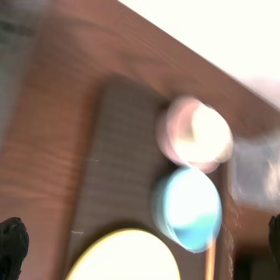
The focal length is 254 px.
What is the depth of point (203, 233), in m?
0.41
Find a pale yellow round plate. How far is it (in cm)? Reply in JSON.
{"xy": [123, 261], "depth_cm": 34.5}
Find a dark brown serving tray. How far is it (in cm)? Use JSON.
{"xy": [120, 156], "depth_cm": 37.4}
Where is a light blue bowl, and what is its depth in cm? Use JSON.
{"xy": [188, 205], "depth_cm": 42.9}
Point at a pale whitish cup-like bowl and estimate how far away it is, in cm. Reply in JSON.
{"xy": [197, 134], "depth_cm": 36.6}
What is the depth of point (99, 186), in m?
0.35
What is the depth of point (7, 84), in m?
0.30
